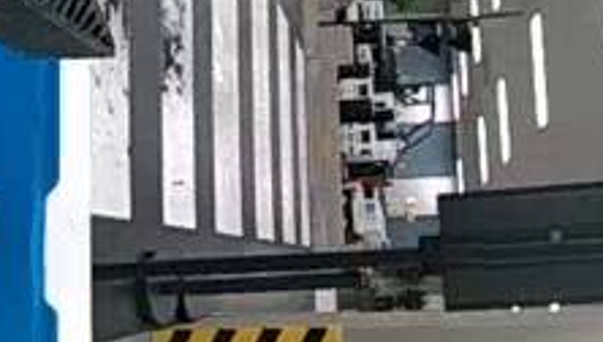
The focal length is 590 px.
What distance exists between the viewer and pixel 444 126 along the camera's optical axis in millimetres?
8804

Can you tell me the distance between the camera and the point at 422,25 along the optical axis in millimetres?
7159

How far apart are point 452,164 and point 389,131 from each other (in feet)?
3.468

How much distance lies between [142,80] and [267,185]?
84.40 inches

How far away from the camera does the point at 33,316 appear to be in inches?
15.34

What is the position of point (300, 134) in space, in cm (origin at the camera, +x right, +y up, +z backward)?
(-0.7, 36.8, -616.4)

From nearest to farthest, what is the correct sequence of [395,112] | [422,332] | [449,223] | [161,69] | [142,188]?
[449,223], [422,332], [142,188], [161,69], [395,112]

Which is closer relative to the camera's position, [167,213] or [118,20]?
[118,20]

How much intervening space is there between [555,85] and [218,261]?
5289 mm

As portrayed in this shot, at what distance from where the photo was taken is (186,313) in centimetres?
279.4

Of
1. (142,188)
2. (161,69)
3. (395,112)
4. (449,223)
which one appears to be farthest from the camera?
(395,112)

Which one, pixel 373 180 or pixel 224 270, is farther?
pixel 373 180

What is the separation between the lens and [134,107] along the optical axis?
2.466 metres

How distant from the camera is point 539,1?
20.801 ft

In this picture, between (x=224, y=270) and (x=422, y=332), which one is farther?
(x=422, y=332)

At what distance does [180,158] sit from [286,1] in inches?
134.54

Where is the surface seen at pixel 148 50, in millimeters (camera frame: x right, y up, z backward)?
(-665, 521, -2654)

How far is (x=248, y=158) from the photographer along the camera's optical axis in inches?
161.99

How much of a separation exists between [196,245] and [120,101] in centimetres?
97.7

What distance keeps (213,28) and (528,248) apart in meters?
2.505

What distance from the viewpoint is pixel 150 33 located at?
268.9cm

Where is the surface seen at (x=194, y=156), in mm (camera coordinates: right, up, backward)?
(-551, 72, -3100)

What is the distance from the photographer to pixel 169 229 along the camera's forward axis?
273.2cm
